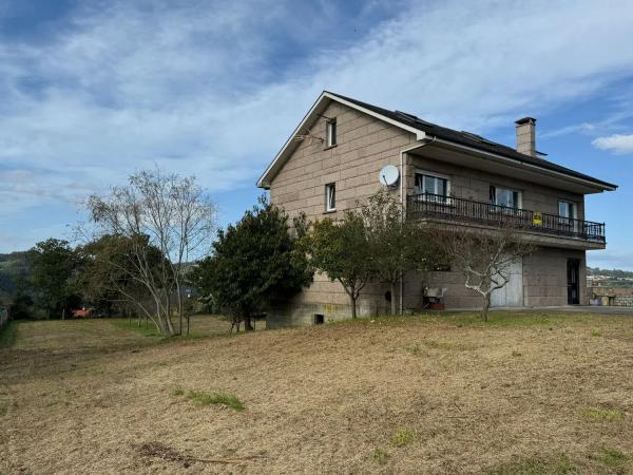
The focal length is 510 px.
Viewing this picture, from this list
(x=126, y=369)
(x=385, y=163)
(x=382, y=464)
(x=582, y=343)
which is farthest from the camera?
(x=385, y=163)

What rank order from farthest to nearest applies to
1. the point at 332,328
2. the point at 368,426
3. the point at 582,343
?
the point at 332,328 → the point at 582,343 → the point at 368,426

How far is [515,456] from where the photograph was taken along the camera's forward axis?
4.40 metres

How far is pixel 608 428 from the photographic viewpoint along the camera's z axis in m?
4.88

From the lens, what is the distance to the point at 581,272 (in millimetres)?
24531

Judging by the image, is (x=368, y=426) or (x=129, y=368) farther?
(x=129, y=368)

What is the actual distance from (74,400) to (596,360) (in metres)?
7.98

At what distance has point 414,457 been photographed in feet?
14.9

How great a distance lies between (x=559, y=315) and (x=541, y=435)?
11.1 meters

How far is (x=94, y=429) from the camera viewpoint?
6.41m

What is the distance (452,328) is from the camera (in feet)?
37.7

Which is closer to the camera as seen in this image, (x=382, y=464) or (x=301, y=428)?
(x=382, y=464)

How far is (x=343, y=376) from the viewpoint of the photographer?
25.7 ft

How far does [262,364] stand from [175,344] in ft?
20.1

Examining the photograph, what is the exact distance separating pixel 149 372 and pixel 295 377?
3700mm

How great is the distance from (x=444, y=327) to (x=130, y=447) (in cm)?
793

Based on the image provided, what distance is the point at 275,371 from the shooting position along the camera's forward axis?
29.1ft

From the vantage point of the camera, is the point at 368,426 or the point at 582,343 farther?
the point at 582,343

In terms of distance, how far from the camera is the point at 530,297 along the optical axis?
21.6 meters

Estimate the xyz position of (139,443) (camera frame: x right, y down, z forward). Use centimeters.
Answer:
(-195, 227, 564)

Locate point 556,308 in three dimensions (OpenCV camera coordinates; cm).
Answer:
(941, 279, 2006)

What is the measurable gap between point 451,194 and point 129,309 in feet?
85.6

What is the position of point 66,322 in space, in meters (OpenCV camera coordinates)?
(-20.37, 6.93, 41.78)
